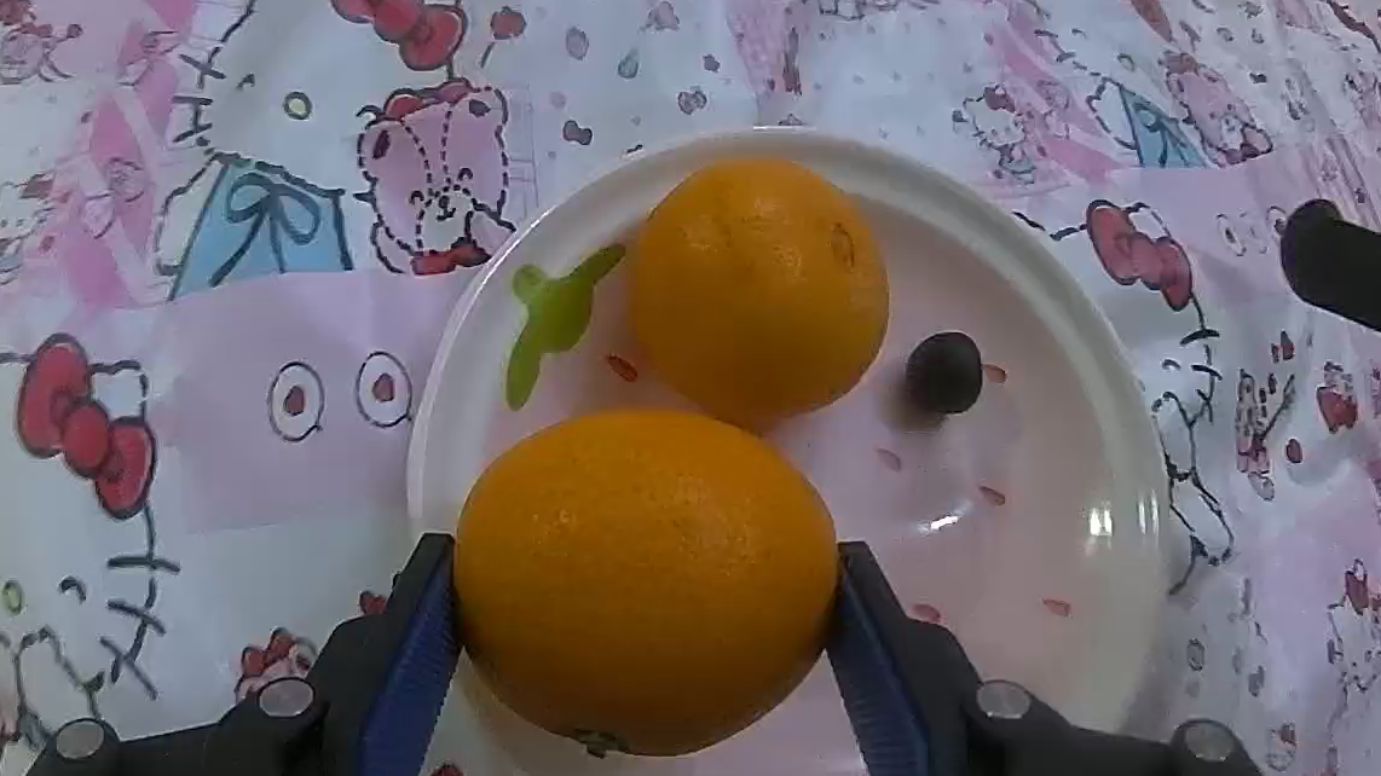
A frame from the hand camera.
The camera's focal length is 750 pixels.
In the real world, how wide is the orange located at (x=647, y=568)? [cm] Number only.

5.5

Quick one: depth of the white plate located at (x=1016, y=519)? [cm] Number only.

19.1

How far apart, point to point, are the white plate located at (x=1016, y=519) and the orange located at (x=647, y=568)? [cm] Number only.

14.5

